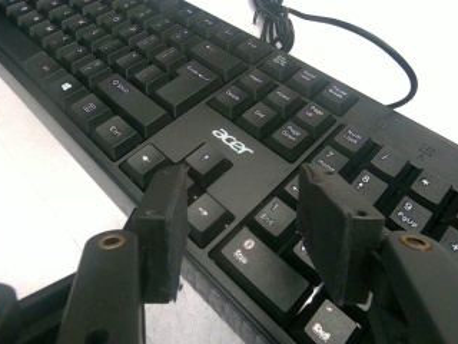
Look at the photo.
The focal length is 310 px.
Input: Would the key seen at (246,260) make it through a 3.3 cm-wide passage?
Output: Yep.
